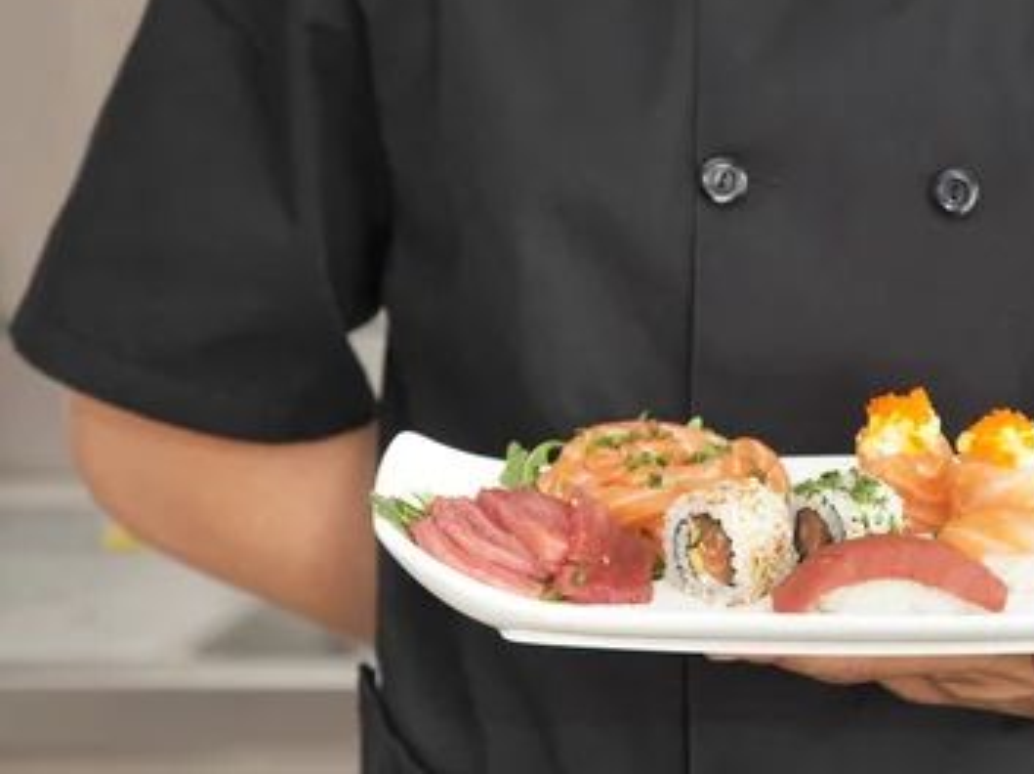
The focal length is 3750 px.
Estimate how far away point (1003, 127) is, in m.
1.373
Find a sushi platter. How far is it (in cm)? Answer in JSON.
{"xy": [900, 540], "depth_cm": 123.7}
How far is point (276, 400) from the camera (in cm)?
146.1
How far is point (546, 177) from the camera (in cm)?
137.3
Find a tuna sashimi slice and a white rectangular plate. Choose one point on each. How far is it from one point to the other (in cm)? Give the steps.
Tuna sashimi slice: pixel (889, 567), depth ~ 122.1 cm
White rectangular plate: pixel (1032, 623), depth ~ 114.6 cm
Offset across the image ~ 4.5 cm
Depth offset = 122.1 - 114.6 = 7.5 cm
Total distance = sqrt(offset across the image**2 + depth offset**2) = sqrt(4.5**2 + 7.5**2) = 8.7 cm
